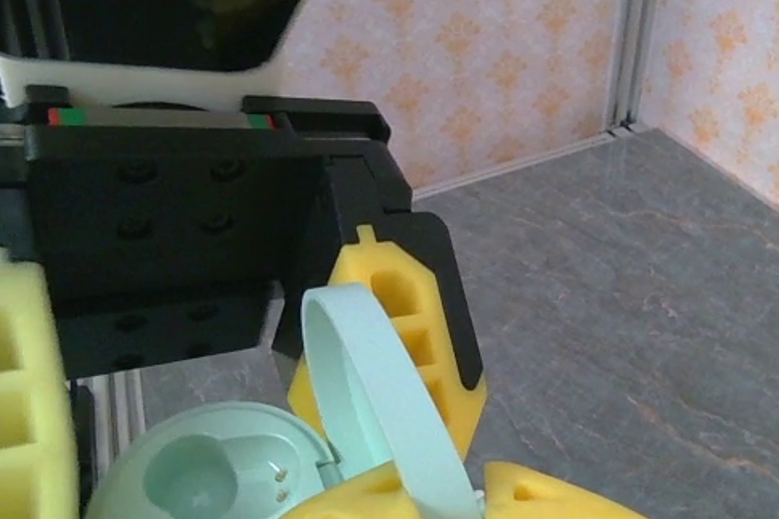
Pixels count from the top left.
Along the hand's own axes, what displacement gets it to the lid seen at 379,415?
Left: 13 mm / up: 18 mm / back: 4 mm.
